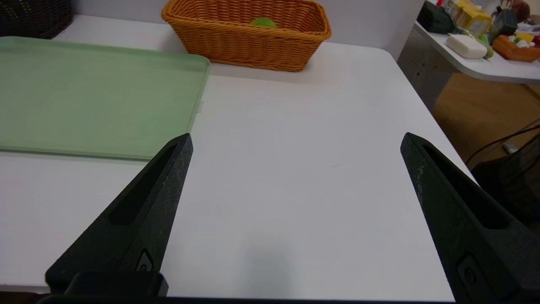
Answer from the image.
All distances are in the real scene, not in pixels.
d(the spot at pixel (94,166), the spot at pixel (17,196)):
73 mm
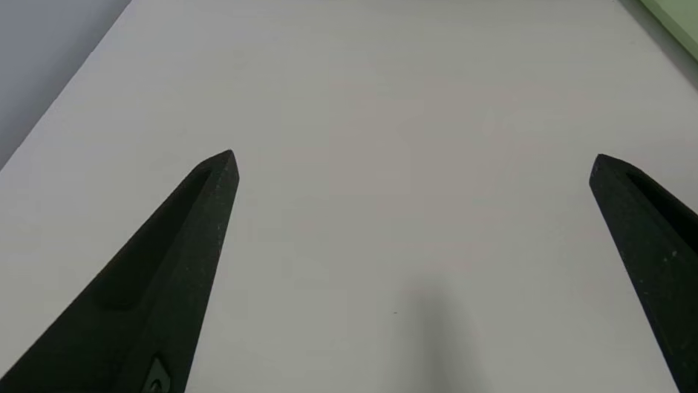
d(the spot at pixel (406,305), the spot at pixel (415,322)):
8 mm
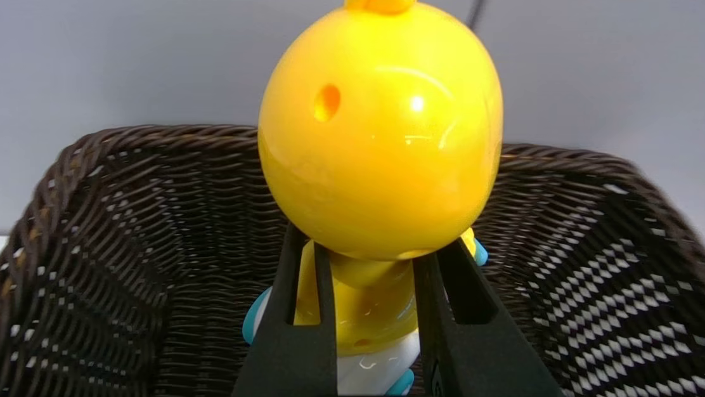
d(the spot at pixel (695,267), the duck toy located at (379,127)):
190 mm
